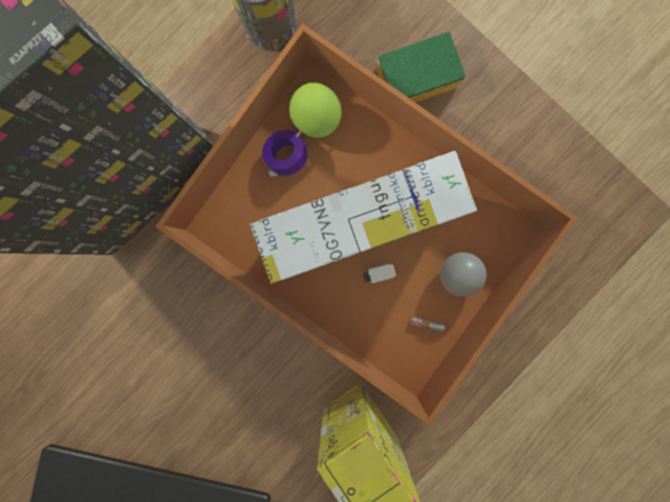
**Question:** closer one? the battery located at (427, 324) / the box located at (362, 453)
**Answer:** The box is closer to the camera.

**Question:** Judge whether the spot at (302, 14) lies more than 30 cm away from the camera. (Y/N)
**Answer:** Y.

**Question:** Which is farther out, the spot at (341, 483) or the plug located at (380, 274)?
**Answer:** It's the plug located at (380, 274).

**Question:** Guess how far the spot at (297, 320) is from the lens. Use cm.
**Answer:** Close to 48.9 cm.

**Question:** I'd like the distance from the camera to the spot at (30, 308). Use cm.
**Answer:** Close to 55.2 cm.

**Question:** What distance separates the spot at (231, 106) from the camera, in cm?
**Answer:** Its depth is about 55.4 cm.

**Question:** Which lies at the greater depth: the spot at (327, 410) or the spot at (2, 7)?
**Answer:** My answer is the spot at (327, 410).

